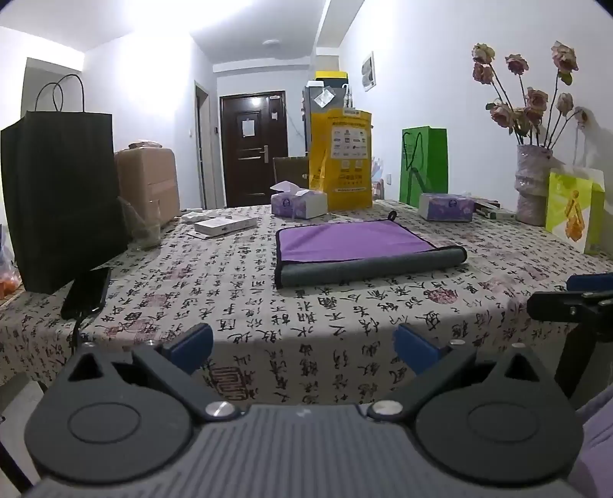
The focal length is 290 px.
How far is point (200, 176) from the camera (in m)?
3.74
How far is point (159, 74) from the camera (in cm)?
240.5
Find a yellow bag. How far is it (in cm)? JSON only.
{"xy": [339, 156], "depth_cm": 79.2}
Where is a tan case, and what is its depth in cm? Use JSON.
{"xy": [145, 170], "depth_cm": 60.2}
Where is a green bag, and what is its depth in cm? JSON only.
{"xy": [424, 172], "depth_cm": 82.7}
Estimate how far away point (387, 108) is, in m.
2.05
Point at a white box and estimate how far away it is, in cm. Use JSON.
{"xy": [211, 227], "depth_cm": 63.7}
